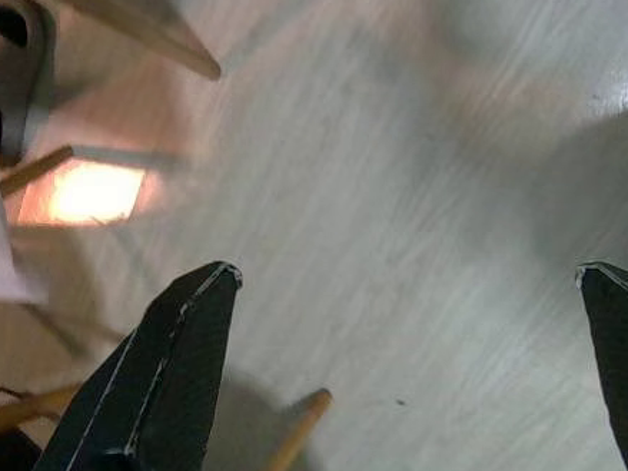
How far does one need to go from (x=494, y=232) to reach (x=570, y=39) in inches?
8.92

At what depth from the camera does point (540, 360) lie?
673 millimetres

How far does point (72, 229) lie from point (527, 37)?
72.3cm

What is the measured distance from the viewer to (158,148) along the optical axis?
82.7cm

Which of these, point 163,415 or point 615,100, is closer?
point 163,415

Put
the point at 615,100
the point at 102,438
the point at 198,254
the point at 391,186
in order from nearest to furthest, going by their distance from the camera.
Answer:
the point at 102,438
the point at 615,100
the point at 391,186
the point at 198,254

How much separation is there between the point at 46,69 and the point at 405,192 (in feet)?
1.78

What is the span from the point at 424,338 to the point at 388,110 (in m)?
0.29

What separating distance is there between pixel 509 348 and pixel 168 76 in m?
0.56

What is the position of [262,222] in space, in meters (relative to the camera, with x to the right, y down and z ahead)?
(-0.067, -0.018, 0.789)

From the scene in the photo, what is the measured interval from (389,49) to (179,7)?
28.9 cm

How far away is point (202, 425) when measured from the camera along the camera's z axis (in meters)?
0.10

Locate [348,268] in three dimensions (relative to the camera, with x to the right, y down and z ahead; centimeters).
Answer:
(4.5, 4.2, 75.4)

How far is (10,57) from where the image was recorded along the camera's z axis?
0.83m

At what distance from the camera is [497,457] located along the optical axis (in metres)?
0.73

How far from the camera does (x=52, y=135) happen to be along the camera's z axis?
2.892ft

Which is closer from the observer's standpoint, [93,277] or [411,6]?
[411,6]

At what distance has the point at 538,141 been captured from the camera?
2.017ft

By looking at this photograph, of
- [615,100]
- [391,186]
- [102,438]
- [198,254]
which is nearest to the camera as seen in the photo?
[102,438]

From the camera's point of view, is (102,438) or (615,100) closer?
(102,438)

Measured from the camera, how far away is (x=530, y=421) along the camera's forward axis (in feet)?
2.28

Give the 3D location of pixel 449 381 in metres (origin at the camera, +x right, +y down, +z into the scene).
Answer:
(0.172, 0.185, 0.733)

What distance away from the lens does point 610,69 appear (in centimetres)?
56.8
